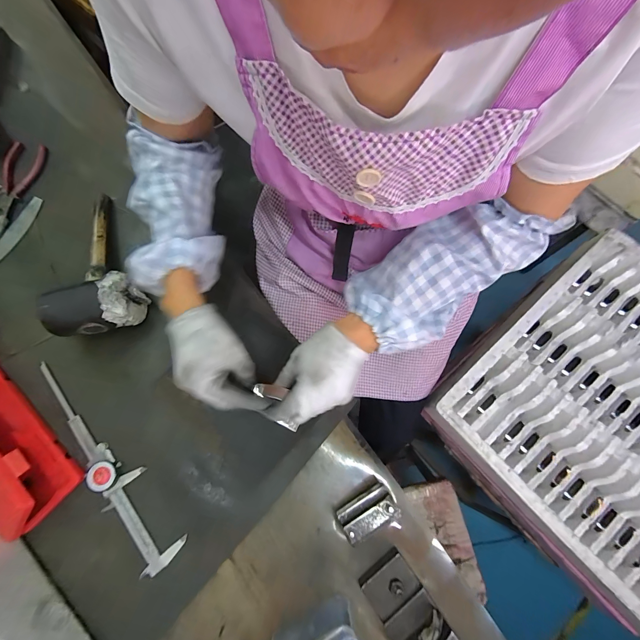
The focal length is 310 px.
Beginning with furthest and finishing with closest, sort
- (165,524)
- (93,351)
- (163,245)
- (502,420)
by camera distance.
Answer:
(502,420) > (93,351) > (165,524) > (163,245)

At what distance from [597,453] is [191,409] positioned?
70.5cm

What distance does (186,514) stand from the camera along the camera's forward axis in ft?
1.299

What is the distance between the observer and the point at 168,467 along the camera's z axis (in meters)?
0.409

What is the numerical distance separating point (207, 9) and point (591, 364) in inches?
31.50

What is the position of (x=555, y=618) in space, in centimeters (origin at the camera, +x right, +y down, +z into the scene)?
(84.7, 108.1, 112.3)

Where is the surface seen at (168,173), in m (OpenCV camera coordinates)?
(-0.176, -0.169, 0.353)

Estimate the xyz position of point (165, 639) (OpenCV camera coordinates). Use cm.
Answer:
(-19.0, 39.1, 36.1)

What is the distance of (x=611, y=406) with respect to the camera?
2.027 ft

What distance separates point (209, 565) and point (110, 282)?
0.393 m

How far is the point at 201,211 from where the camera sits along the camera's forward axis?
1.266ft

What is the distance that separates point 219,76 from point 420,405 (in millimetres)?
584

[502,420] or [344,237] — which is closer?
[344,237]

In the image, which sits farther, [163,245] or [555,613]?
[555,613]

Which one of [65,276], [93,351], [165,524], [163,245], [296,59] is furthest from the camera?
[65,276]

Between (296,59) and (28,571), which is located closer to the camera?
(296,59)

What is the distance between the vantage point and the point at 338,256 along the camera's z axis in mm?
442

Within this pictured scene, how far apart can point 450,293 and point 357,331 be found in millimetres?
113

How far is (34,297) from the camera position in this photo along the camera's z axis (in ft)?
1.554

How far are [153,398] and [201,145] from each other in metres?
0.341

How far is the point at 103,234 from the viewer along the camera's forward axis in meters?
0.474

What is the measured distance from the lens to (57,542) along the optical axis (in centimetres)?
38.5

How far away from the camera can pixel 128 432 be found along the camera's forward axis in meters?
0.415
